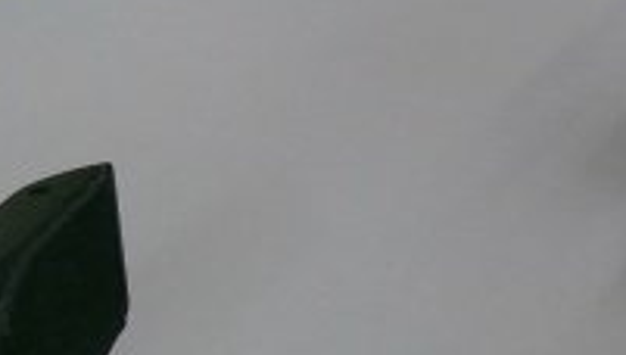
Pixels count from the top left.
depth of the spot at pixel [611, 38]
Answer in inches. about 17.3 inches
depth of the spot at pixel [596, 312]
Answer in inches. about 12.0 inches
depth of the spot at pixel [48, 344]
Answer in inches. about 3.0 inches
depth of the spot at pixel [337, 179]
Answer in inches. about 12.7 inches
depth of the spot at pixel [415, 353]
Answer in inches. about 10.8 inches
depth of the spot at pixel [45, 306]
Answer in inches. about 3.0 inches
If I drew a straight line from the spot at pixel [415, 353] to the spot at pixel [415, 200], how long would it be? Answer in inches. about 3.1 inches
